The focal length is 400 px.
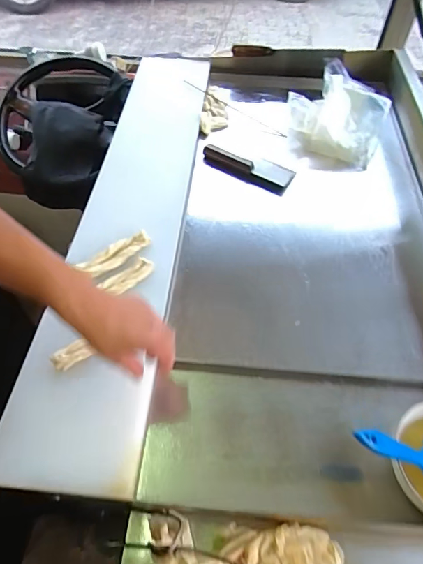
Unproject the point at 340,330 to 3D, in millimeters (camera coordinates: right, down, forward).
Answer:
(196, 72, 616)

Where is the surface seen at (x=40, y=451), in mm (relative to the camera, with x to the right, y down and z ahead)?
(-205, 203, 497)

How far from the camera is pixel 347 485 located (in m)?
0.569

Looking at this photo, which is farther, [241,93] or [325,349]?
[241,93]

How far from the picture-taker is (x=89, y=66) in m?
1.043

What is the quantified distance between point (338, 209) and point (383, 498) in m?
0.564

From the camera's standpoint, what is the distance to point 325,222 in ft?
2.982

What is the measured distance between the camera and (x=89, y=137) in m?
1.003

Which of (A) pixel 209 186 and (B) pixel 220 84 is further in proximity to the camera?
(B) pixel 220 84

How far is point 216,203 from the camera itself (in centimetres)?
94.2

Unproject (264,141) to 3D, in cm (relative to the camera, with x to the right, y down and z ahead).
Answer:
(12.5, -32.9, 92.8)

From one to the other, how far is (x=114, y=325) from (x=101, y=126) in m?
0.735

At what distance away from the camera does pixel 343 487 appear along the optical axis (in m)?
0.568

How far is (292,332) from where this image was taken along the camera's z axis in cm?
61.8

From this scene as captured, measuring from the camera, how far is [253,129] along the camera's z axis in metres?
0.935

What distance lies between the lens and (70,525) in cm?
115.0

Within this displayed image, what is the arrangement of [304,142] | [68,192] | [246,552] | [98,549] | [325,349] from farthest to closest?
1. [98,549]
2. [68,192]
3. [304,142]
4. [325,349]
5. [246,552]

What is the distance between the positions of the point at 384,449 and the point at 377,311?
0.794 ft

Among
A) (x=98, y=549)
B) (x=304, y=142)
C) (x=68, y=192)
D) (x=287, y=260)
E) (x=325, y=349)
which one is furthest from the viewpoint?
(x=98, y=549)

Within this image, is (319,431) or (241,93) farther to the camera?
(241,93)

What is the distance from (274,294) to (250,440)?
0.758ft

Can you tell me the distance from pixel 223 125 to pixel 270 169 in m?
0.185

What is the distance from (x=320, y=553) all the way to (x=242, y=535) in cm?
9.3
